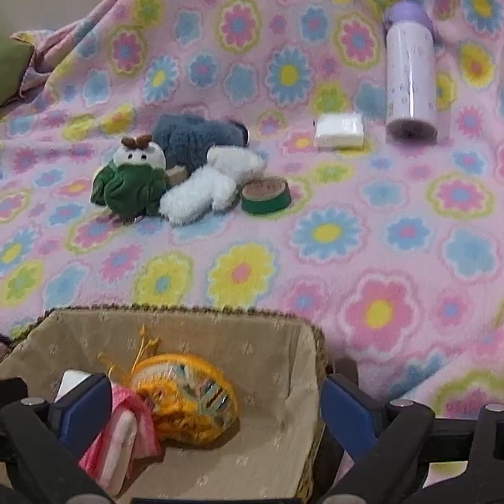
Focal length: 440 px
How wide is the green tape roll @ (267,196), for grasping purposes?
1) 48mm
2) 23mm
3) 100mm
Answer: 1
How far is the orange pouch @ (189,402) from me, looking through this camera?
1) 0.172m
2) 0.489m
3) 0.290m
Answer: 3
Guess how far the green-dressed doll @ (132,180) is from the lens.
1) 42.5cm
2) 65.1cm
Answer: 1
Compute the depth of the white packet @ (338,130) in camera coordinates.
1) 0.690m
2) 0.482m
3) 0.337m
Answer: 2
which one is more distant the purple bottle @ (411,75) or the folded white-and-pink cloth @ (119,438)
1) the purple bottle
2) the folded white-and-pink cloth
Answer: 1
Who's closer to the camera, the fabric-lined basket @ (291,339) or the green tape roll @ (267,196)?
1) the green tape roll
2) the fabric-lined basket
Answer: 2
